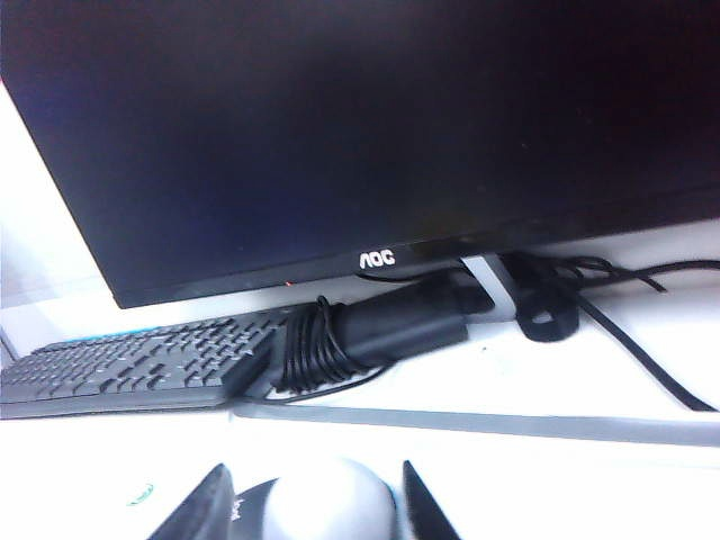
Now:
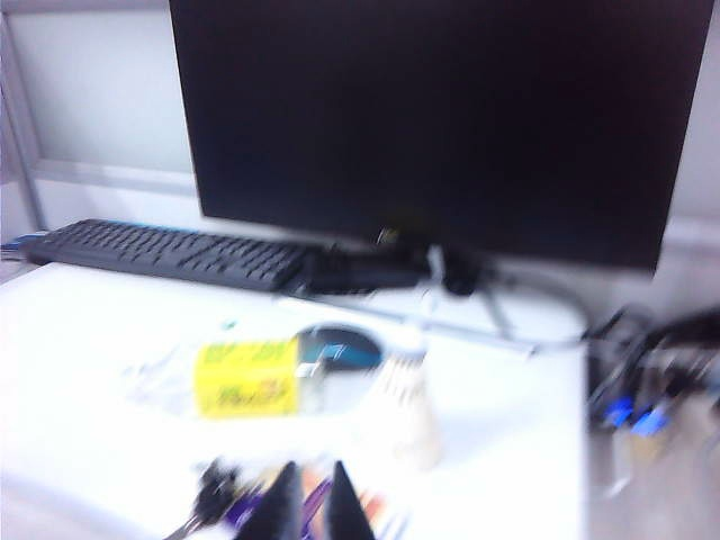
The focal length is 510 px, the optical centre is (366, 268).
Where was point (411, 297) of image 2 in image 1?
[461, 362]
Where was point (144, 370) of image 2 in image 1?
out of view
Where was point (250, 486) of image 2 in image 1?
out of view
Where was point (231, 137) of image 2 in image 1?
[105, 175]
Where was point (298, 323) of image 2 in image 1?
[257, 464]
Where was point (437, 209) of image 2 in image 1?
[447, 181]
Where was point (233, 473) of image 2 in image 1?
out of view
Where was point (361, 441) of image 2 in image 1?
out of view
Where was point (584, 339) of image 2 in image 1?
out of view
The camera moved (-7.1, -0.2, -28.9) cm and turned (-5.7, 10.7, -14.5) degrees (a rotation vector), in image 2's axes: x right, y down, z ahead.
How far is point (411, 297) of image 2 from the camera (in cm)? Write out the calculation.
In image 1: (461, 362)
Lens distortion: small
Without the rotation = (461, 362) rotated by (5.7, -10.7, 14.5) degrees = (346, 318)
Disparity in x = 346 - 411 = -65 px
Pixels from centre = 346 - 366 = -20 px
Depth = (focal length × move right - pixels from centre × move ahead) / disparity = (510 × (-7.1) - (-20) × (-28.9)) / (-65) = (-3621 - 578) / (-65) = -4199 / (-65) = 64.6 cm
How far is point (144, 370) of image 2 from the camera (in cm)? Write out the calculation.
In image 1: out of view, so can't triangulate
Estimated depth ≈ 51.2 cm
